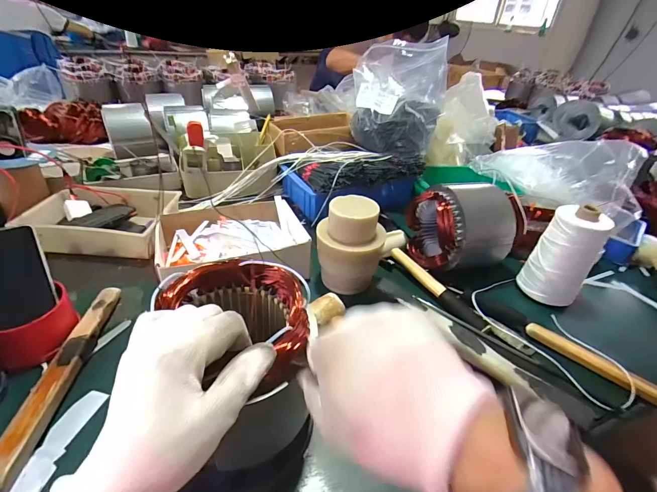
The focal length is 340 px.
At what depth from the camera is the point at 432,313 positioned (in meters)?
0.518

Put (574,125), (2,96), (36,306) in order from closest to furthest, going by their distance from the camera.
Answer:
(36,306), (2,96), (574,125)

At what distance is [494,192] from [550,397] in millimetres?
349

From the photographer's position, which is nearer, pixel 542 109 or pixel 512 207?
pixel 512 207

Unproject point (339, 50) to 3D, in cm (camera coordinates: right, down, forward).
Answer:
(6.4, -111.2, 193.5)

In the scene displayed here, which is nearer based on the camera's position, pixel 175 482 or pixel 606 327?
pixel 175 482

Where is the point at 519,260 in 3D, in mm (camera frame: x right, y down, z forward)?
(379, 29, 675)

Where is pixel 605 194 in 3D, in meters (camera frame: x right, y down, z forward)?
(0.608, -0.113, 0.749)

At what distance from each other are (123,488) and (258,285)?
0.206m

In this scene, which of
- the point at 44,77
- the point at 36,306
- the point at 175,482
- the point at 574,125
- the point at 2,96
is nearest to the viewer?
the point at 175,482

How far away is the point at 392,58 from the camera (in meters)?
0.850

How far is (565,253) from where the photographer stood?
0.543m

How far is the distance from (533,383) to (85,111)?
1388 mm

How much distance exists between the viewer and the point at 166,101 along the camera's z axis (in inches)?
41.43

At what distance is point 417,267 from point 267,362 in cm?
43.7

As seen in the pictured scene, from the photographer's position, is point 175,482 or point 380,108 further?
point 380,108

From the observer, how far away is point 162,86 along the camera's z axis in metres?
1.332

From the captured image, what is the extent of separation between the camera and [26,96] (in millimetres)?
1238

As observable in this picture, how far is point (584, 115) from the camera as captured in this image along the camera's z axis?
1.503 m

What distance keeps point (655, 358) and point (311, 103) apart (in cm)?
118.1

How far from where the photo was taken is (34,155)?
671mm

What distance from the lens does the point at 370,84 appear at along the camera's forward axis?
0.861 meters

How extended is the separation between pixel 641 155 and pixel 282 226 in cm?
77.2
